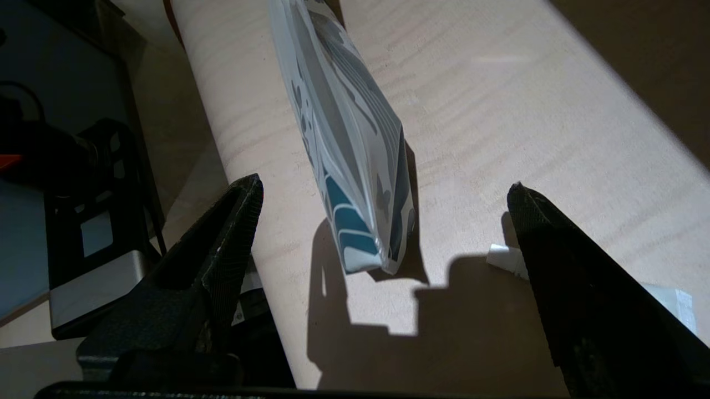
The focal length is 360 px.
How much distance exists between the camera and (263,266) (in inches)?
7.86

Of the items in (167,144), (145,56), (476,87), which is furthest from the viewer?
(145,56)

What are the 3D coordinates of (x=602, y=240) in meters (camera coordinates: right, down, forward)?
(0.102, 0.017, 0.149)

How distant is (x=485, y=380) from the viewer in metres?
0.149

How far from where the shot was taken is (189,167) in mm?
1270

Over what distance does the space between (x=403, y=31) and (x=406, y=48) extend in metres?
0.012

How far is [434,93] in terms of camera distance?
18.9 cm

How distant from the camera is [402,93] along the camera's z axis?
0.637ft

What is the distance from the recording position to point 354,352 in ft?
0.551

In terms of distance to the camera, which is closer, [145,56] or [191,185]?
[191,185]

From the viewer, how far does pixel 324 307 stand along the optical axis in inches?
7.02

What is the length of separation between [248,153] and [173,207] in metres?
1.191

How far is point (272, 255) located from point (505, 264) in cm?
11.9

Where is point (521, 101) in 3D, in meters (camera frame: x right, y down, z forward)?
(0.079, -0.049, 0.174)

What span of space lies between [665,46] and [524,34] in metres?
0.060

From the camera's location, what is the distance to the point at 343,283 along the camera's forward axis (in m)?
0.178

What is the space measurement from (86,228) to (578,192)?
0.598m

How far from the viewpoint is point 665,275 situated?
140 mm

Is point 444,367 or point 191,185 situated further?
point 191,185

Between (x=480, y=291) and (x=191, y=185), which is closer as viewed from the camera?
(x=480, y=291)

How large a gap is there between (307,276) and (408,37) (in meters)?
0.144

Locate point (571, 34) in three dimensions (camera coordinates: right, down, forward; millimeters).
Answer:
(104, -82, 175)

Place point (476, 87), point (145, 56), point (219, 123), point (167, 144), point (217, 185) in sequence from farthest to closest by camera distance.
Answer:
point (145, 56) → point (167, 144) → point (217, 185) → point (219, 123) → point (476, 87)
